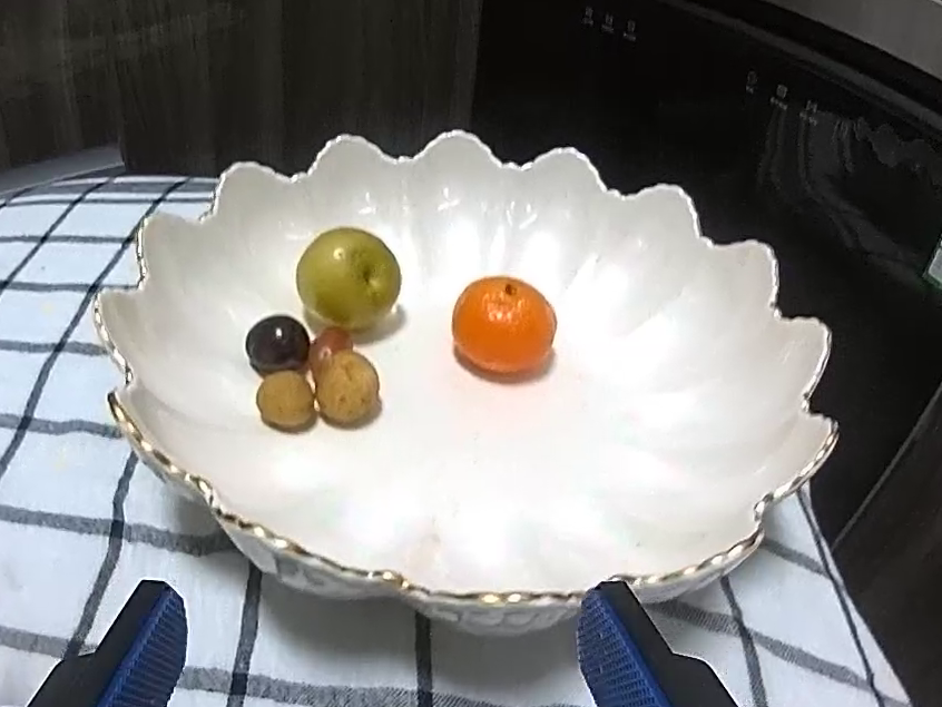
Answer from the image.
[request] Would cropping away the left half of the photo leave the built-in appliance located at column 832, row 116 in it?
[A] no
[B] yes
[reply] B
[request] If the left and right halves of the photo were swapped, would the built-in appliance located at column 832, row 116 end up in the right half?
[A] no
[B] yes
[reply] A
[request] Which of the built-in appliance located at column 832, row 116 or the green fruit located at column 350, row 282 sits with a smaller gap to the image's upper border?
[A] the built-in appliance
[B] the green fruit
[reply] A
